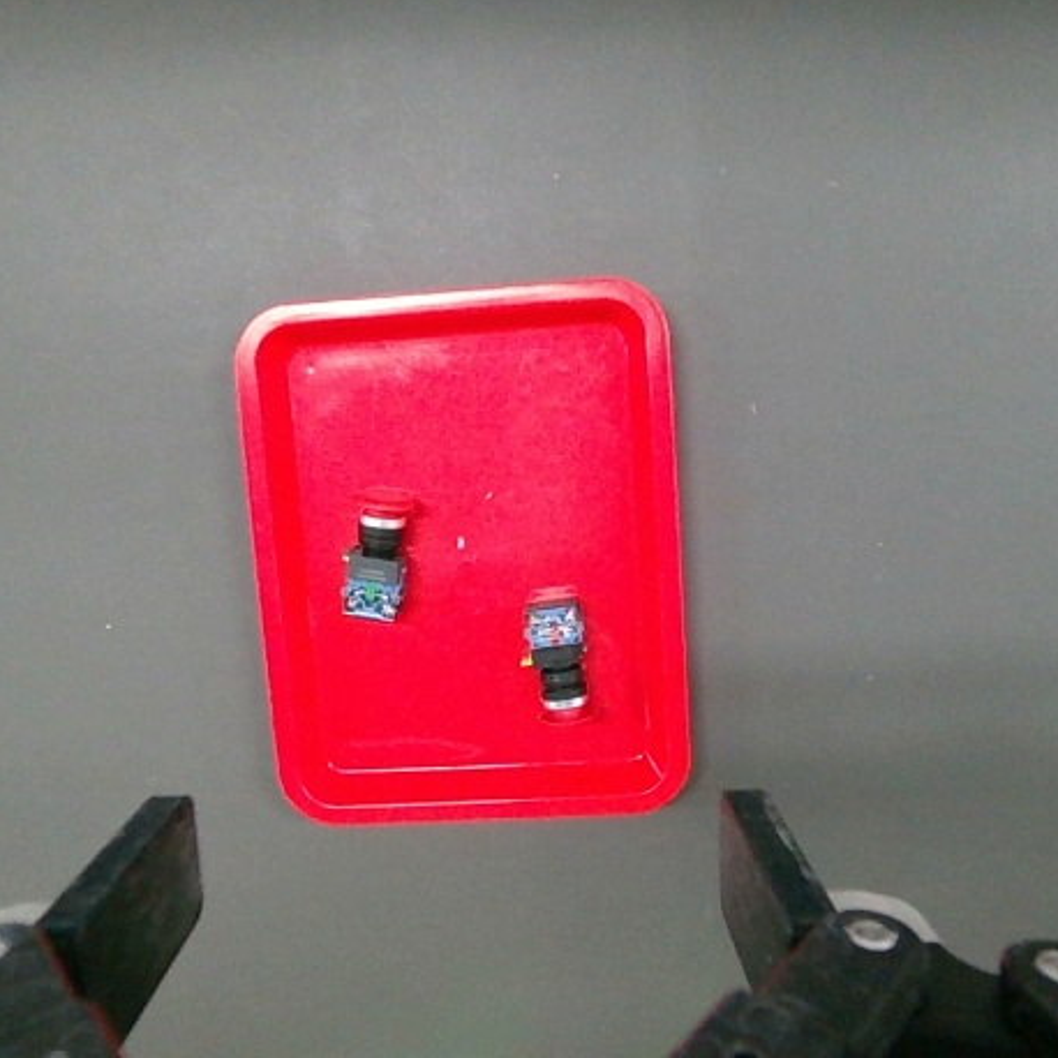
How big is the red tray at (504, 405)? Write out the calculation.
Actual span ≈ 33.3 cm
Edge pixels: (447, 294), (491, 817)
Span in pixels = √((491 − 447)² + (817 − 294)²) = 525 px
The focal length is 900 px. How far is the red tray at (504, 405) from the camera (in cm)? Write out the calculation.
Distance from the camera = focal length × actual span ÷ span in pixels = 900 × 33.3 ÷ 525 = 57.1 cm
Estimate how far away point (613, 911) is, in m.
0.605
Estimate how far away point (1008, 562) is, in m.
0.560
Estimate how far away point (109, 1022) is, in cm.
11.9
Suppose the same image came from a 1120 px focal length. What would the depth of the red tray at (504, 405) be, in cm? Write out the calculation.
Distance from the camera = focal length × actual span ÷ span in pixels = 1120 × 33.3 ÷ 525 = 71.0 cm
